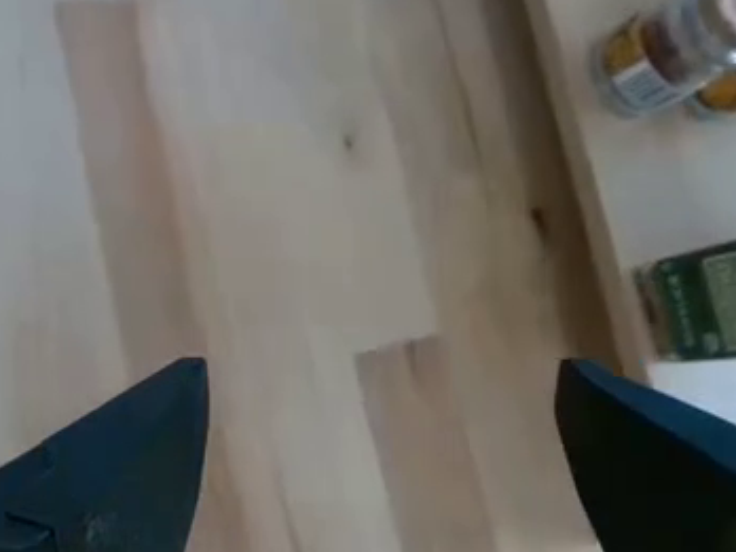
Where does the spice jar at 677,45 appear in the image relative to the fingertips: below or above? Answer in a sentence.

The spice jar at 677,45 appears above the fingertips in the image.

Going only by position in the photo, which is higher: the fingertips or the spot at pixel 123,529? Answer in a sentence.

The fingertips are higher in the photo.

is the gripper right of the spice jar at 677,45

No.

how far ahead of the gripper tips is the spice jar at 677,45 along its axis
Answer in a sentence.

Moving straight along its axis, the tool tip reaches the level of the spice jar at 677,45 after 18.2 centimetres.

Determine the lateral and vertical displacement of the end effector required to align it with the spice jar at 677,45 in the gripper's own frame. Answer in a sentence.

The in-plane displacement from the gripper axis to the spice jar at 677,45 amounts to 12.8 centimetres right and 4.4 centimetres up.

